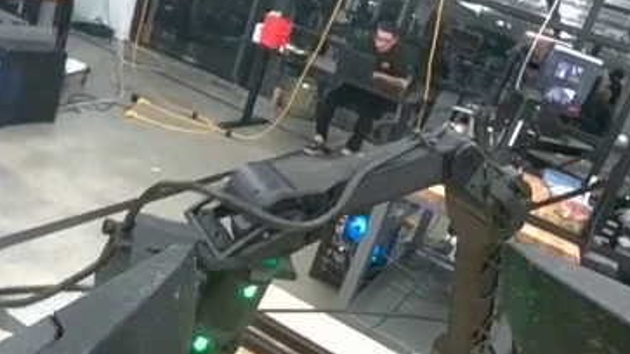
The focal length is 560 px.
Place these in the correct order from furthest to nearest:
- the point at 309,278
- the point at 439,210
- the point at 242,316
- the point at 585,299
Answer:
the point at 309,278, the point at 439,210, the point at 242,316, the point at 585,299

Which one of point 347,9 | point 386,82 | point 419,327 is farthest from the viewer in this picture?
point 347,9

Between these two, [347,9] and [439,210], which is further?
[347,9]

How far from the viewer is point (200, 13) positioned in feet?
17.99

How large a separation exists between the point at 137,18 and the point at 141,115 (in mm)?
1629

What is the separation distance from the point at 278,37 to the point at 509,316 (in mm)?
4714

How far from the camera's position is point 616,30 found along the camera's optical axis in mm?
3897

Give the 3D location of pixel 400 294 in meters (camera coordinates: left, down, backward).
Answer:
(-0.409, 0.565, -2.722)

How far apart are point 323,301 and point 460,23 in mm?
2916

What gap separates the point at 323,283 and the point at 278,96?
108.74 inches

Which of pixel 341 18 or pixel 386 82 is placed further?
pixel 341 18

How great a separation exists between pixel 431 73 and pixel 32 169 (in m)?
3.11

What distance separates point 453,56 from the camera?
4.63 m

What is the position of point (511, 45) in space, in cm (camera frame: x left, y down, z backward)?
(-156.2, -104.5, -448.0)

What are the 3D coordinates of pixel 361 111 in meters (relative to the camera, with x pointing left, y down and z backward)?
(-0.395, -0.552, -4.773)

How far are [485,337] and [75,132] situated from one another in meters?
3.63

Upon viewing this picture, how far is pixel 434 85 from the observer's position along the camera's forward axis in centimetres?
470.3

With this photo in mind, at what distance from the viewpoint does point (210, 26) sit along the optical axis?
17.906 ft

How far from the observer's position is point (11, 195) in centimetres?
277.7

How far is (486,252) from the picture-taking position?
60.6 cm

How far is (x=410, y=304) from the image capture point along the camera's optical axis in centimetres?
266.6

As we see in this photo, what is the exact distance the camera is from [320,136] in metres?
5.05

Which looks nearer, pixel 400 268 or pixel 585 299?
pixel 585 299
